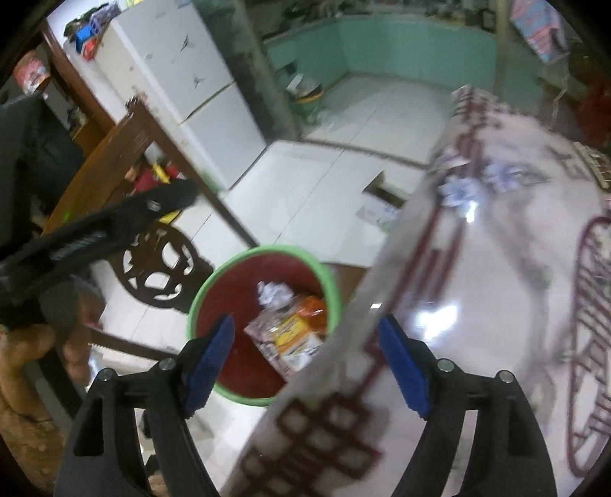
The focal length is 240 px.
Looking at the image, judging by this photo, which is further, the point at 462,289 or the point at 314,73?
the point at 314,73

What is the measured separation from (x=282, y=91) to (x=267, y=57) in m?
0.285

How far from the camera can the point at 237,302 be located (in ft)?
1.431

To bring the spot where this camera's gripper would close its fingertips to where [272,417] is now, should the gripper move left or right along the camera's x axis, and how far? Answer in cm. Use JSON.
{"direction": "left", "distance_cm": 3.5}

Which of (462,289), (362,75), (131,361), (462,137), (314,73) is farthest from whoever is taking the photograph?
(362,75)

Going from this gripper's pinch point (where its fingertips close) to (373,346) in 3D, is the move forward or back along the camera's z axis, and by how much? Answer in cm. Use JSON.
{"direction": "forward", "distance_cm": 6.3}

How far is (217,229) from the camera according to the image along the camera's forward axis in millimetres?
1405

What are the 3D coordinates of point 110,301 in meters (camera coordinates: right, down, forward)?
(-1.687, 0.374, 1.470)

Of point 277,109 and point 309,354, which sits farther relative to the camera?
point 277,109

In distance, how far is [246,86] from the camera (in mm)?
1286

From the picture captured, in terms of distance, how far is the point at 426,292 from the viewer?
199 mm

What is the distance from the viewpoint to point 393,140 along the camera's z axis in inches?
52.78

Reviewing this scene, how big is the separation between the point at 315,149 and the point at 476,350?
157.0 cm

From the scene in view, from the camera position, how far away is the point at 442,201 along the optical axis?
0.236 meters

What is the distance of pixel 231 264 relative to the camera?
385 mm

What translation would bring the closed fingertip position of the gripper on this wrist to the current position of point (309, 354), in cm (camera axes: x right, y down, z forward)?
(0.3, 9.9, 17.9)

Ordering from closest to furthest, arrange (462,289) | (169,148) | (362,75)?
(462,289) < (169,148) < (362,75)

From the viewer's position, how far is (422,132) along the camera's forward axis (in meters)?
1.319

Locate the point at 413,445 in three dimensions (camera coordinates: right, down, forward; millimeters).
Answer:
(93, 162, 138)

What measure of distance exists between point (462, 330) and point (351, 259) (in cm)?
88.5

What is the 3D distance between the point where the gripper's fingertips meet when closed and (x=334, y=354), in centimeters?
9.4

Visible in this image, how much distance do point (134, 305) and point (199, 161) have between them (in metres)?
1.121

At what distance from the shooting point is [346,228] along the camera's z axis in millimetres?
1137

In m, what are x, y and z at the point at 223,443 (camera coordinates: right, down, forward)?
(-0.392, 0.879, 0.805)

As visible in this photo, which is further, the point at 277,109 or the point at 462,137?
the point at 277,109

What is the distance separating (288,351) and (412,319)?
0.181 meters

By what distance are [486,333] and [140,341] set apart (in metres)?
1.706
